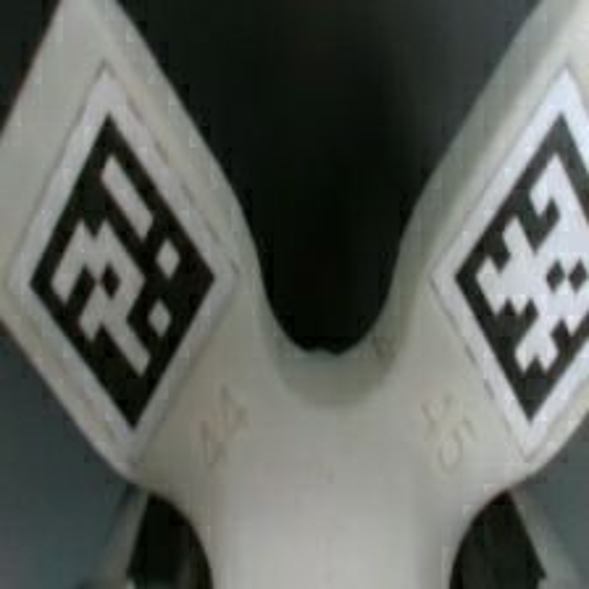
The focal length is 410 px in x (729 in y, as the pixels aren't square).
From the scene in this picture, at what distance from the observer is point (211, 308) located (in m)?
0.063

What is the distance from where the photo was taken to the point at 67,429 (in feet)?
0.354

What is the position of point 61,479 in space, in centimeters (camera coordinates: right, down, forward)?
(-6.3, 2.8, 11.0)

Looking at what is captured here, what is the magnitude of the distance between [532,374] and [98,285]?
0.067 m

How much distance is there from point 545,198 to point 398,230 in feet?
0.139

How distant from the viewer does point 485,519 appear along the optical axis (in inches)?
2.80

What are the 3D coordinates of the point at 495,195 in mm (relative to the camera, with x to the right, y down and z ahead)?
(29, -8, 62)

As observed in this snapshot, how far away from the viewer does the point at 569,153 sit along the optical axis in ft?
0.199

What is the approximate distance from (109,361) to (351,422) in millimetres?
38

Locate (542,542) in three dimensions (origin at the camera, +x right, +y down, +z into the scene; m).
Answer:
(0.040, 0.024, 0.069)

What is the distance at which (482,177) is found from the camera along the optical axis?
0.201 feet

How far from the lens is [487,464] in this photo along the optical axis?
69 mm

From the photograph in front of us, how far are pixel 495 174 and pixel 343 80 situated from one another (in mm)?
44

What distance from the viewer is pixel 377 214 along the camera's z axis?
0.333 ft

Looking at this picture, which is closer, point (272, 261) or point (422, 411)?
point (422, 411)

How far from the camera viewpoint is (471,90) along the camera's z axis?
0.097 m

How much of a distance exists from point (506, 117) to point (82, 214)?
0.062m

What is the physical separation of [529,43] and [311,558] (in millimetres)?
57

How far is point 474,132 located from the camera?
6.5cm

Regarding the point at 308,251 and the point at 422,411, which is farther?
the point at 308,251

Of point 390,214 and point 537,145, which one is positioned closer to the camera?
point 537,145
